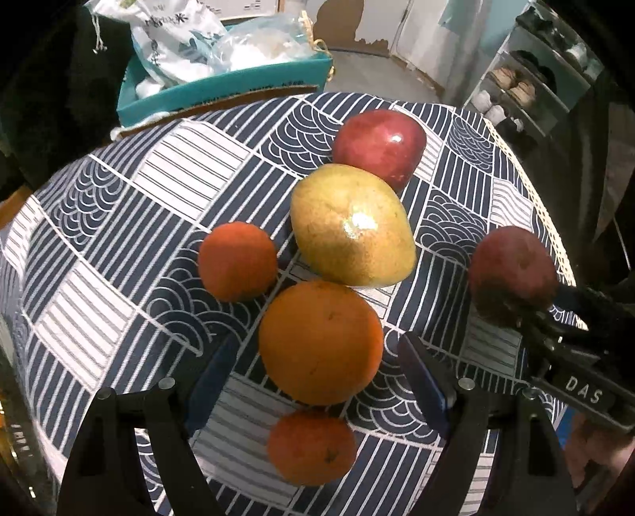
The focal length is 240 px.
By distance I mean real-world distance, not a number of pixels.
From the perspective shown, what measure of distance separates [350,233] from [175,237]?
0.12 m

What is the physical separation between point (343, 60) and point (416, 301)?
1.50 meters

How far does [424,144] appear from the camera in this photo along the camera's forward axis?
0.15m

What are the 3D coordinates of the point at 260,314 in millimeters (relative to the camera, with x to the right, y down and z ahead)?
(-35, 30, 149)

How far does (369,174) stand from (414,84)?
4.915 ft

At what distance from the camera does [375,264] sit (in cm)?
12.2

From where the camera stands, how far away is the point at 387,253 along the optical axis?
0.12 meters

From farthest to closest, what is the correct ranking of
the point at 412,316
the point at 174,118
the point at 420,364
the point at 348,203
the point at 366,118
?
1. the point at 174,118
2. the point at 412,316
3. the point at 366,118
4. the point at 348,203
5. the point at 420,364

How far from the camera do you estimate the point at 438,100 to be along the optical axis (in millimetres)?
1036

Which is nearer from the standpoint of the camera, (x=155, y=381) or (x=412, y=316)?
(x=155, y=381)

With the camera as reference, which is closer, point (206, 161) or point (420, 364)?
point (420, 364)

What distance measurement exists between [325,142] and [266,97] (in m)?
0.23

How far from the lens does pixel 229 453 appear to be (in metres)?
0.11

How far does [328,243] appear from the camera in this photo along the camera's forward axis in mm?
120

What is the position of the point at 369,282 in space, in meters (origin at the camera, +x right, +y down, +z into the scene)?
(0.029, 0.008, 0.129)

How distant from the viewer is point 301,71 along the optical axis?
298 mm

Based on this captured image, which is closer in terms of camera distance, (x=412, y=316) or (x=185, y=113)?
(x=412, y=316)

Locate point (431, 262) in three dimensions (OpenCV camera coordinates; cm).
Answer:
(9.4, -0.4, 18.1)

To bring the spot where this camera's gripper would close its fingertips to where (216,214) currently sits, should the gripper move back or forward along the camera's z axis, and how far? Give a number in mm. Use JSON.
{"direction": "forward", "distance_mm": 32}

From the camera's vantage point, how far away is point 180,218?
156 millimetres

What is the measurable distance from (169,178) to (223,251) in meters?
0.10

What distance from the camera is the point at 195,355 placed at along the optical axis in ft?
0.43

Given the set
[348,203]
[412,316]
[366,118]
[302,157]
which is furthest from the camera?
[302,157]

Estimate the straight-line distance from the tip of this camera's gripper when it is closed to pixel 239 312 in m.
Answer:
0.05

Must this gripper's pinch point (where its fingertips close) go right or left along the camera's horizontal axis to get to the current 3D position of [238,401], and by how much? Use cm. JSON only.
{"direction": "left", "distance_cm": 4.7}

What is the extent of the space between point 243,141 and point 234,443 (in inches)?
8.60

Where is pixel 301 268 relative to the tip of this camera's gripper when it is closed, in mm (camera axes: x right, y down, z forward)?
(-10, -34, 34)
